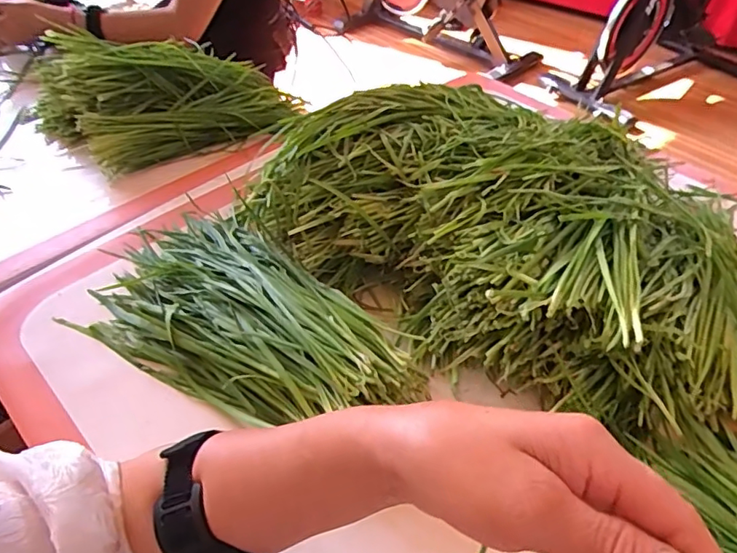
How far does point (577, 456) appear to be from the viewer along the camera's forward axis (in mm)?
193

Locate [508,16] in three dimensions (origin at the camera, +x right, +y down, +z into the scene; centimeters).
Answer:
(68.1, -126.5, 262.5)

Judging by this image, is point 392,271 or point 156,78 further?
point 156,78

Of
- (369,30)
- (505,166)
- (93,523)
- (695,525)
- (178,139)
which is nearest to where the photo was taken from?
(695,525)

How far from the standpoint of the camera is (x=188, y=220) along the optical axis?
1.979ft

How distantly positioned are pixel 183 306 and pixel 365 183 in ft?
0.674

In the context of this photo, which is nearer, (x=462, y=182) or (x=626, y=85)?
(x=462, y=182)

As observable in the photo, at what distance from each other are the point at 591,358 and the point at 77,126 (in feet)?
2.140

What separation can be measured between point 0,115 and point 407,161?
0.628 metres

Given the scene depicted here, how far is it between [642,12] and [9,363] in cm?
233.4

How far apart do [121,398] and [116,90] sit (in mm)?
410

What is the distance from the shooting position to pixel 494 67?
2403 millimetres

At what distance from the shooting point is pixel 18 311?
0.512 m

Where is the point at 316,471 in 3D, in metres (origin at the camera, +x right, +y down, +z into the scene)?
(-0.024, 0.089, 0.247)

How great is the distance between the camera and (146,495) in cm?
30.5

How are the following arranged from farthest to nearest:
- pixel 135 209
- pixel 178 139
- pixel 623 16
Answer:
pixel 623 16 > pixel 178 139 > pixel 135 209

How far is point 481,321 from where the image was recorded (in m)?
0.436

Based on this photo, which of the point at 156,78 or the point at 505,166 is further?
the point at 156,78

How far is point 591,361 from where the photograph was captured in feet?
1.440

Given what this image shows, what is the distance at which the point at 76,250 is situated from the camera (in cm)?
57.1

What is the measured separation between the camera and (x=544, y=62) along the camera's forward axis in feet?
8.174

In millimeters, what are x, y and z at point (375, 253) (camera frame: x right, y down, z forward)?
(7, -22, 520)

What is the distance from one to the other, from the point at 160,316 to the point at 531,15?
2.663m
